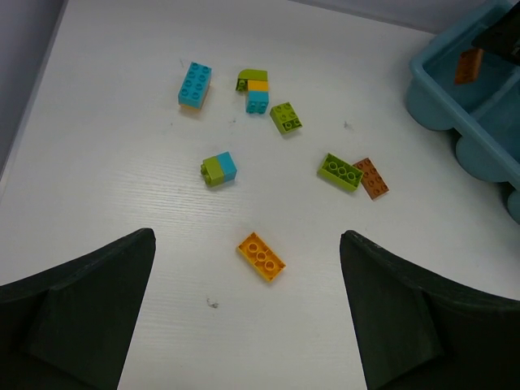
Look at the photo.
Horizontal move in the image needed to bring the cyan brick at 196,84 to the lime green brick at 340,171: right.
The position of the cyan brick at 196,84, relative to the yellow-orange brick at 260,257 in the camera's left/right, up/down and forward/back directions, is 0.092m to the left, 0.243m up and 0.029m forward.
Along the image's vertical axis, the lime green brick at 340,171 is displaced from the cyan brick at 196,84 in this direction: down.
